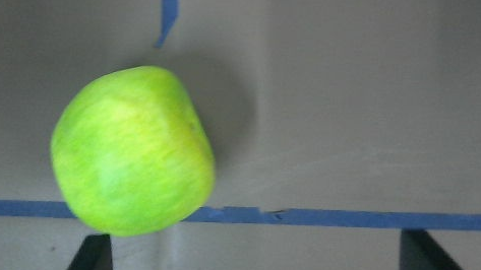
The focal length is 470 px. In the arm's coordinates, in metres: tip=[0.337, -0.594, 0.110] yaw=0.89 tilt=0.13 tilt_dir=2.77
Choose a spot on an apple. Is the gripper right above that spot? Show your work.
Apple: pixel (132, 157)
Where the gripper would land: (247, 172)
Gap right in the picture ≈ -0.056 m
Gap up in the picture ≈ 0.019 m
Picture right, in the arm's axes = (cos(yaw), sin(yaw)) = (cos(0.89), sin(0.89)) = (0.629, 0.777)
Picture up, in the arm's axes = (-sin(yaw), cos(yaw)) = (-0.777, 0.629)
Move = gap right · picture right + gap up · picture up = -0.056 · (0.629, 0.777) + 0.019 · (-0.777, 0.629) = (-0.050, -0.032) m
Target = tip + move = (0.337, -0.594) + (-0.050, -0.032) = (0.287, -0.626) m
Length of the move = √((-0.050)² + (-0.032)²) = 0.059 m
Lined up (within 0.02 m)? 0.059 ≥ 0.02, so no
